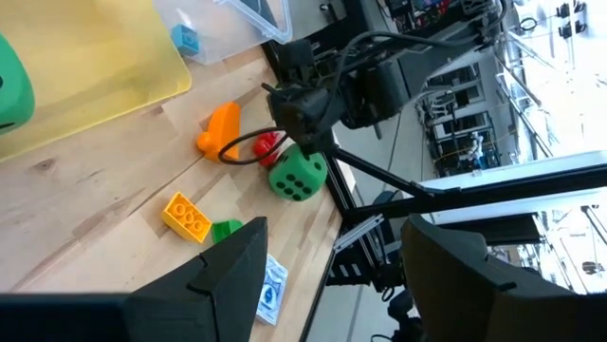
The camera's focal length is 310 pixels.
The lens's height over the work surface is 32.8 centimeters.
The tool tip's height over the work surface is 28.2 centimeters.
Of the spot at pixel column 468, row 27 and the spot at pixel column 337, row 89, the spot at pixel column 337, row 89 is lower.
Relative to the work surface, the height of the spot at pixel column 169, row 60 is 5.4 centimeters.
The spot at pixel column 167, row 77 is 3.9 centimeters above the work surface.
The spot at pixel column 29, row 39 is 0.0 centimeters above the work surface.
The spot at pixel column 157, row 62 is 3.6 centimeters above the work surface.
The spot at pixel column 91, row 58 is 0.0 centimeters above the work surface.
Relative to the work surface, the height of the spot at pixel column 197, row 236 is 2.2 centimeters.
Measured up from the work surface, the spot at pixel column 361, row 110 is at 22.1 centimeters.
